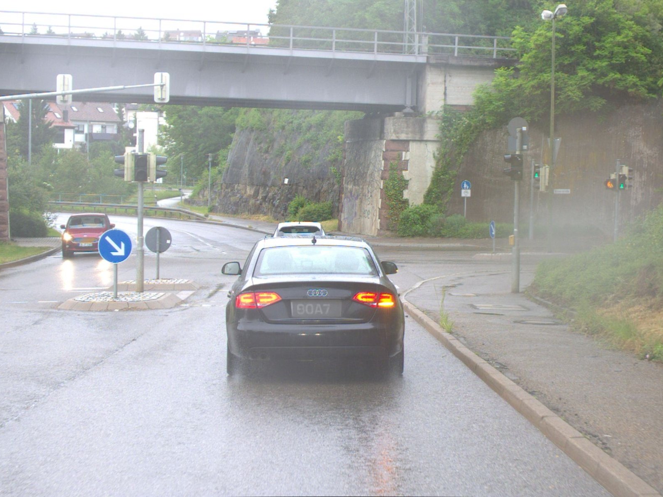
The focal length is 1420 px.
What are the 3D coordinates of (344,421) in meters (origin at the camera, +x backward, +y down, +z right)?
(-11.12, 1.35, 0.10)

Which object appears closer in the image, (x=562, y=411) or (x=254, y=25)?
(x=562, y=411)

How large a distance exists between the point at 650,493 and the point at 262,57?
56378mm

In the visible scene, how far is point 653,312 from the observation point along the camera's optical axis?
64.2ft

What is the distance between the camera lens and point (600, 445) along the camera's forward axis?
948cm

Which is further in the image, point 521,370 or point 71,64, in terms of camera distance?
point 71,64

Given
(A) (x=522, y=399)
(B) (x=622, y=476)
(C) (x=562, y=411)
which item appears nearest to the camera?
(B) (x=622, y=476)

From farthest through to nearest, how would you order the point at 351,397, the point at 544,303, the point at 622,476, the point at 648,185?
the point at 648,185 > the point at 544,303 > the point at 351,397 > the point at 622,476

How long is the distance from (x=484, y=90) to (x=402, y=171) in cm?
530

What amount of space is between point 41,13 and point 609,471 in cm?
5450

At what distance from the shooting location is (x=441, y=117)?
64.1 m

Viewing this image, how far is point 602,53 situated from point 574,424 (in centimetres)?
5158

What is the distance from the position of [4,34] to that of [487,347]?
4633cm

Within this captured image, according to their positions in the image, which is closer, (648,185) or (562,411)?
(562,411)

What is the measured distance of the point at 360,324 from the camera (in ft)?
42.8

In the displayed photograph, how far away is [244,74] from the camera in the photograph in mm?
63345

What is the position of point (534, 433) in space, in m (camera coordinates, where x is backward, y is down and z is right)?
(-10.57, 1.37, 1.51)

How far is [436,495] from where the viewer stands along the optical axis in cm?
819

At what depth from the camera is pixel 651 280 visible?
21.0 meters

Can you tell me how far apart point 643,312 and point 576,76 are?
40442 mm

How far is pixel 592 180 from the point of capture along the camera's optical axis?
60519 millimetres

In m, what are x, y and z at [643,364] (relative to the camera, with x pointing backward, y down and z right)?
(-15.73, 1.27, 3.46)

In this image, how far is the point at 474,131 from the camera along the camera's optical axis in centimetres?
6360
